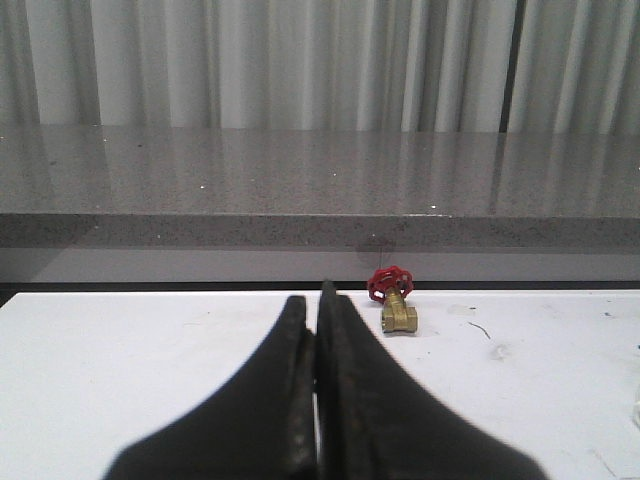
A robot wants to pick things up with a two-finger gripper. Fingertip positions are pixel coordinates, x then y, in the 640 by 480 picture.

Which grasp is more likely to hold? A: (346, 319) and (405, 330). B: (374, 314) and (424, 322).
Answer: B

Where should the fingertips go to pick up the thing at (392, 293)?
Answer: [[358, 289], [413, 299]]

